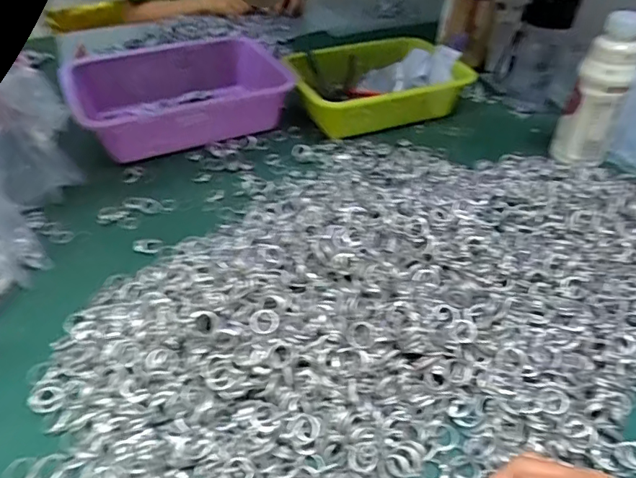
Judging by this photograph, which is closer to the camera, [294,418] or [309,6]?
[294,418]

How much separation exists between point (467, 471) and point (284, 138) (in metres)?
0.52

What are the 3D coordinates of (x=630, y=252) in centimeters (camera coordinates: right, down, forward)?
(32.4, 1.4, 51.0)

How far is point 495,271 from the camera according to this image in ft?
1.51

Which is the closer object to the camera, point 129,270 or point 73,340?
point 73,340

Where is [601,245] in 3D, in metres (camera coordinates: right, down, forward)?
(0.288, 0.006, 0.501)

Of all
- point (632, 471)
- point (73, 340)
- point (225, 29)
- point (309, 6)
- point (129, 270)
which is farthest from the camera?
point (309, 6)

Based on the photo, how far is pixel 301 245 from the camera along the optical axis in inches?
17.74

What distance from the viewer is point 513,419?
38.0 centimetres

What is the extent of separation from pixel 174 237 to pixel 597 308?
0.44 m

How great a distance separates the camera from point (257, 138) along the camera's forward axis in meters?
0.72

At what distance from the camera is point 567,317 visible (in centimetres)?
44.9

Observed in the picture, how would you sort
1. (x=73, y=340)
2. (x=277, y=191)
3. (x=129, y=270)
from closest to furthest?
(x=73, y=340), (x=129, y=270), (x=277, y=191)

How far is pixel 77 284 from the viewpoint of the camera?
1.662ft

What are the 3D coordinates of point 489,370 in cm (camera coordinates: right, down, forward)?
(14.4, 11.0, 41.1)

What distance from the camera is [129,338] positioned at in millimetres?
414

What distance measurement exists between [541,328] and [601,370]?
57mm

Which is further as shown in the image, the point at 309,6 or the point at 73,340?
the point at 309,6

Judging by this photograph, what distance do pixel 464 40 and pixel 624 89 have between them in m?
0.38

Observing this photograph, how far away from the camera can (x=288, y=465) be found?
35.9 centimetres

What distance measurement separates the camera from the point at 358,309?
16.77 inches

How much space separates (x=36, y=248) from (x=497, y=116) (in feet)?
2.28

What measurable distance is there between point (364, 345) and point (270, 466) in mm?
120
